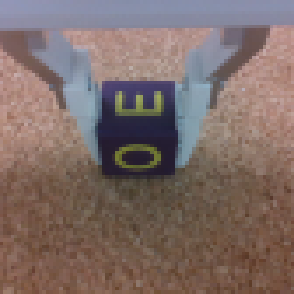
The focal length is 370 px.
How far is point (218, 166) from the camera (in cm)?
19.3
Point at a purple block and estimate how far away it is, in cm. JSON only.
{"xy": [138, 131], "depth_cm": 16.5}
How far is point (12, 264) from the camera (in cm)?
15.3
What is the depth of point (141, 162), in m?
0.182
